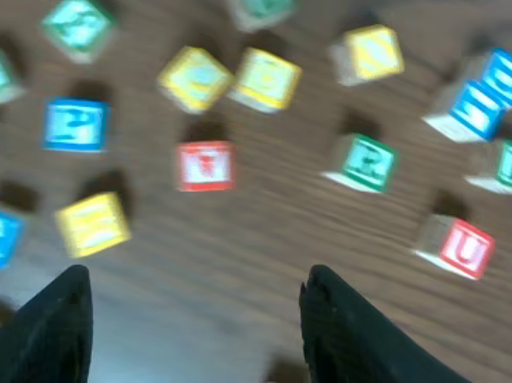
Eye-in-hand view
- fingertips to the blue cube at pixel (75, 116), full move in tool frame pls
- Left 2.8in; down 1.6in; forward 7.0in
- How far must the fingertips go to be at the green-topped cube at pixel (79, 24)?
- 8.6in
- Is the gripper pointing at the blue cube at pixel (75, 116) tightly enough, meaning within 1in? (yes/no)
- No
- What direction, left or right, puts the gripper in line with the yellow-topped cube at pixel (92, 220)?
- Left
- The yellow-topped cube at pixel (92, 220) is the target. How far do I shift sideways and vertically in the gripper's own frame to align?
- Left 2.4in; down 3.8in
